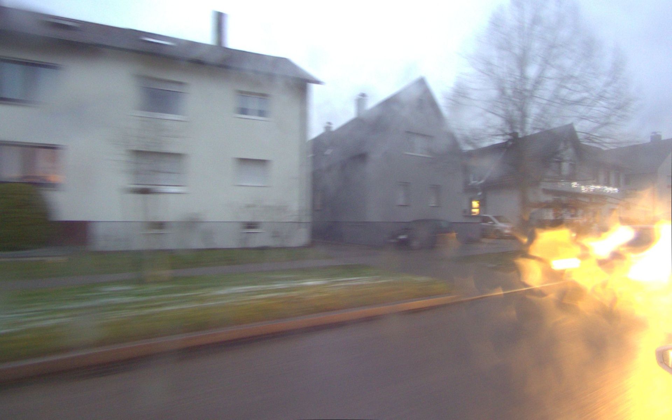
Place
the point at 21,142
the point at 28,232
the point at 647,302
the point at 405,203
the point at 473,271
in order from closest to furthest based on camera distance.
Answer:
the point at 647,302 → the point at 473,271 → the point at 28,232 → the point at 21,142 → the point at 405,203

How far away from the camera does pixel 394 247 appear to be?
50.5 ft

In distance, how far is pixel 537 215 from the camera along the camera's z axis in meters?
25.9

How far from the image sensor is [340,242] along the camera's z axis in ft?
61.7

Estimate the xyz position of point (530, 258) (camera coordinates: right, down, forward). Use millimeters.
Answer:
(6244, 1434, 11223)

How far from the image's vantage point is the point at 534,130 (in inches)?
446

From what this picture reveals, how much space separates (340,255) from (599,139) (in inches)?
394

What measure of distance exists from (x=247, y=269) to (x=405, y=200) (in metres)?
12.1

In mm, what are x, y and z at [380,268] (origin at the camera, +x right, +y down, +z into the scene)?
(1118, 1436, 9154)

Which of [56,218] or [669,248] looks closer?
[669,248]

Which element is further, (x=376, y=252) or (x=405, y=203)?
(x=405, y=203)

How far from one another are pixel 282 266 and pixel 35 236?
7.86m

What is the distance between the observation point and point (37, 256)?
963 centimetres

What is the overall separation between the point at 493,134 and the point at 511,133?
797mm

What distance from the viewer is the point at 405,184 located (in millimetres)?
19121

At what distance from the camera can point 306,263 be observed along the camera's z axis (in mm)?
10035

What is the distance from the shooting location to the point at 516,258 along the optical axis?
1130 cm

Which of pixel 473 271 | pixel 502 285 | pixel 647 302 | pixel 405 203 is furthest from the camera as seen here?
pixel 405 203

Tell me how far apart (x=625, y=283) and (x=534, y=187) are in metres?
22.0

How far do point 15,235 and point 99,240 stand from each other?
2.58 m

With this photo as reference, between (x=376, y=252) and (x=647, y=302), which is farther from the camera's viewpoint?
(x=376, y=252)

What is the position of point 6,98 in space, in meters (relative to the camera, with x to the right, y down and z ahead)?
(-11.24, -3.73, 11.67)

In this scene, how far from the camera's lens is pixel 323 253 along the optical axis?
12.8 meters
